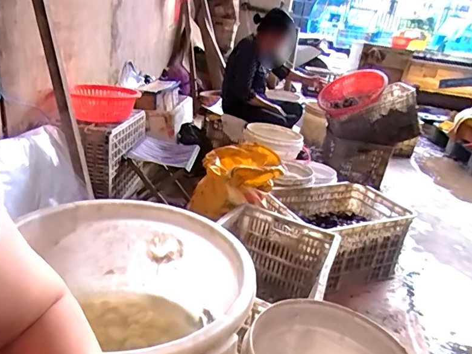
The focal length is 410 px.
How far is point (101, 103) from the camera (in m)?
1.717
